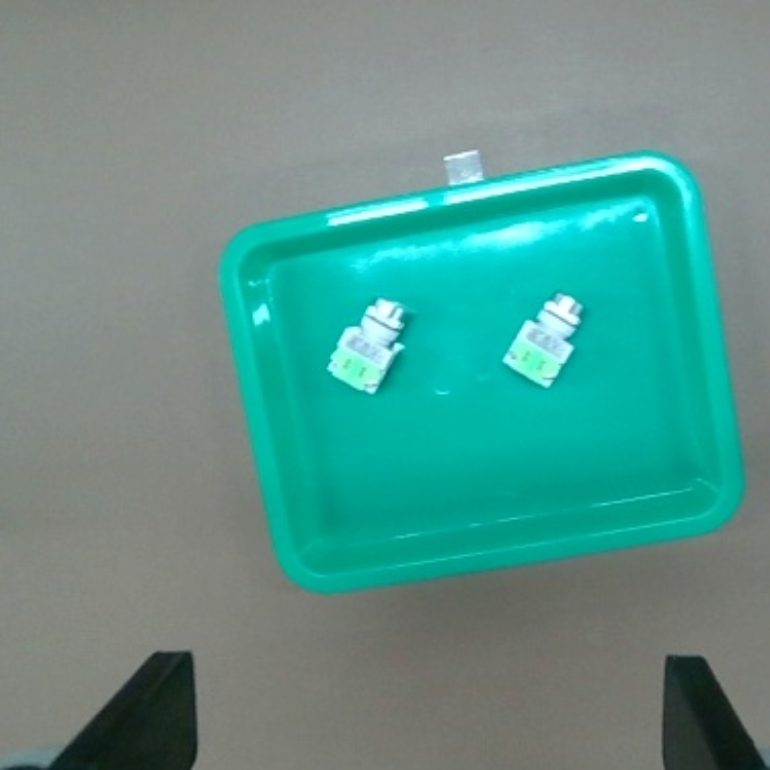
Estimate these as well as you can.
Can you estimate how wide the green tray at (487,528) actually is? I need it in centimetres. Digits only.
33.2
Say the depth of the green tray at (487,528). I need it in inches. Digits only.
22.8
